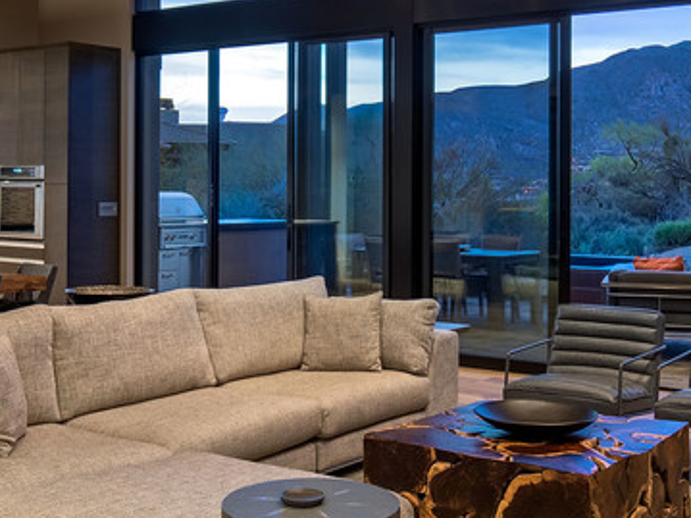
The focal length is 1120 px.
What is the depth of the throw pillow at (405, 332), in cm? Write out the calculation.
Endpoints: (416, 298), (416, 375)
True span ≈ 37.7 cm
Span in pixels = 375 - 298 = 77 px
Depth = focal length · true span / span in pixels = 1120 · 37.7 / 77 = 548.4 cm
